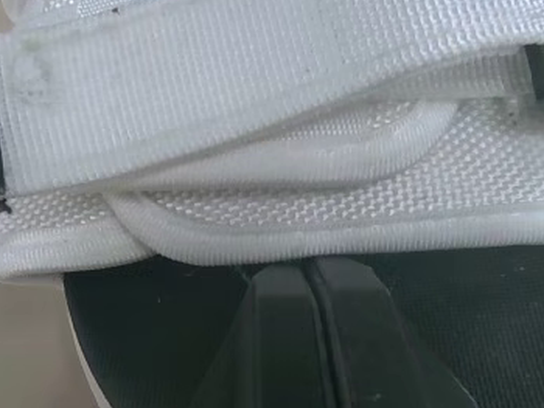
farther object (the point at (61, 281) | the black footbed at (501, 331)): point at (61, 281)
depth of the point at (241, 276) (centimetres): 10
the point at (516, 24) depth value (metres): 0.08
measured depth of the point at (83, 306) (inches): 4
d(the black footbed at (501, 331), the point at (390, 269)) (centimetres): 2
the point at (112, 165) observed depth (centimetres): 9
